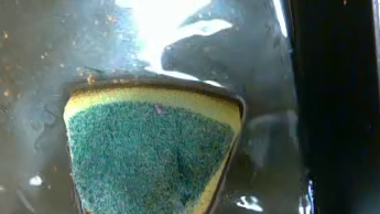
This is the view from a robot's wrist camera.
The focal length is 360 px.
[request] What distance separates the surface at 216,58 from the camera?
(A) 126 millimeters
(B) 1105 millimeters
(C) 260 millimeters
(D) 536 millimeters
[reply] (A)
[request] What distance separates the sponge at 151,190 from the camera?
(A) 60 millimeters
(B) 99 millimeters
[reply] (B)
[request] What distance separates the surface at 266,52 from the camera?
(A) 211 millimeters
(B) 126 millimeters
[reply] (B)
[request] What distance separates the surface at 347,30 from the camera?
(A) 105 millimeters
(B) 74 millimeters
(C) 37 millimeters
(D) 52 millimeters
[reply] (A)
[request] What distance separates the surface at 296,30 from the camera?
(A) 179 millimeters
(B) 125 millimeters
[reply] (B)
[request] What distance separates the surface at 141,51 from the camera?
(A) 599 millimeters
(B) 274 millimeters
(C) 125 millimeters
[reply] (C)
